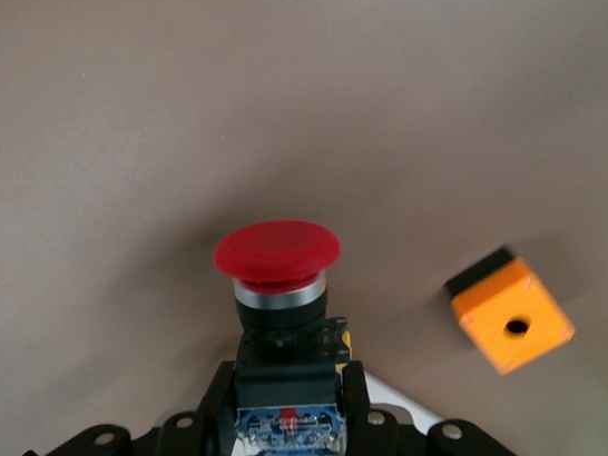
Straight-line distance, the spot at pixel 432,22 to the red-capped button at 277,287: 303 mm.
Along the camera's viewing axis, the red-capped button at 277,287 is 124 mm out.
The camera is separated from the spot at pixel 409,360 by 471 mm.
